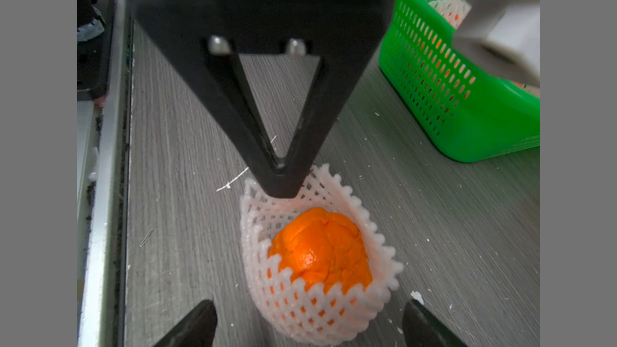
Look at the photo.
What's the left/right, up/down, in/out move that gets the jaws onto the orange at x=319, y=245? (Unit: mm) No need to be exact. 3 mm to the right, 13 mm up and 24 mm forward from the fingertips.
